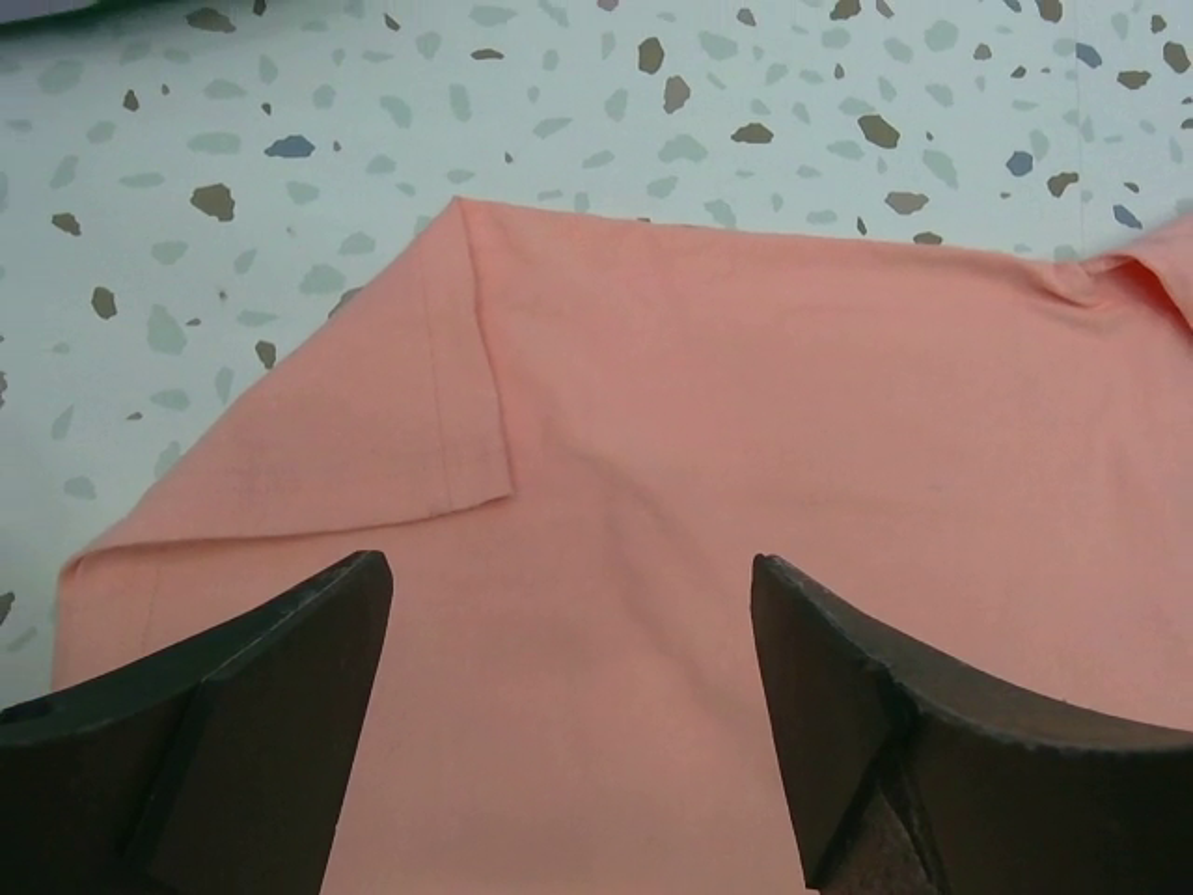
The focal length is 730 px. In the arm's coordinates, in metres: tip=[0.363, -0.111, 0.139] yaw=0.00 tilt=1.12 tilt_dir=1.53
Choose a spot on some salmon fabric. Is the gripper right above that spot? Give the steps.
Salmon fabric: pixel (569, 414)
Where the gripper would land: (551, 611)
Offset right in the image ≈ 0.005 m
Offset up in the image ≈ 0.076 m
Image right, in the arm's axes = (cos(yaw), sin(yaw)) = (cos(0.00), sin(0.00)) = (1.000, 0.000)
Image up, in the arm's axes = (-sin(yaw), cos(yaw)) = (0.000, 1.000)
Move = offset right · image right + offset up · image up = 0.005 · (1.000, 0.000) + 0.076 · (0.000, 1.000) = (0.005, 0.076) m
Target = tip + move = (0.363, -0.111) + (0.005, 0.076) = (0.368, -0.035) m
Length of the move = √(0.005² + 0.076²) = 0.076 m
Lined up (within 0.02 m)? 0.076 ≥ 0.02, so no
